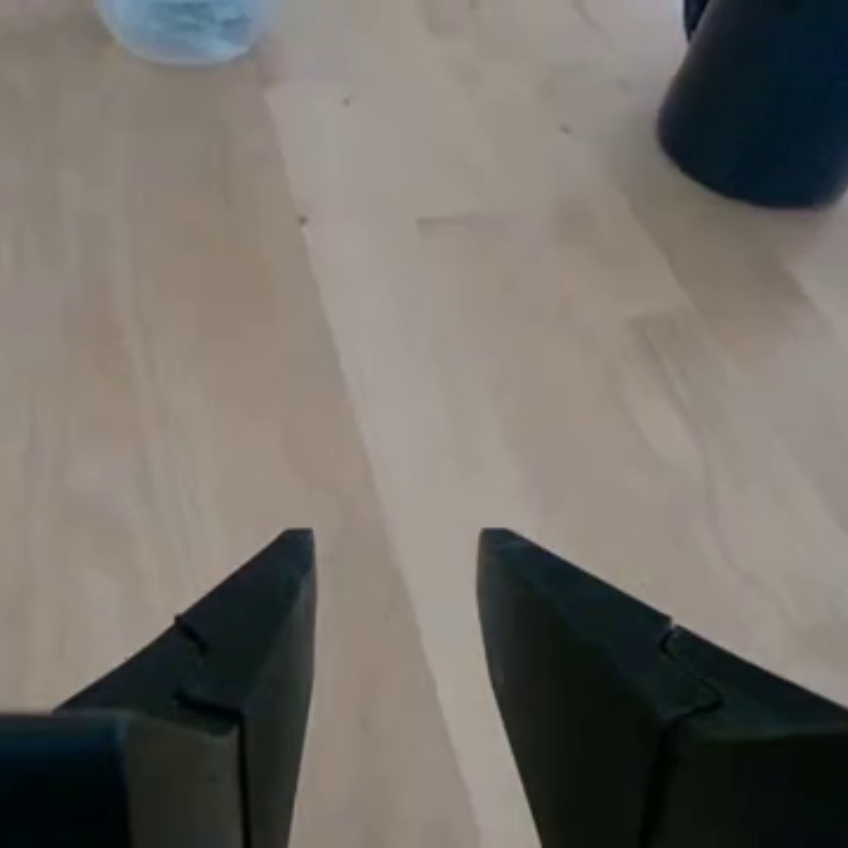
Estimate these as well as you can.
* **lateral gap to the dark blue handled mug:** Right: 167 millimeters
* **depth at the dark blue handled mug:** 277 millimeters
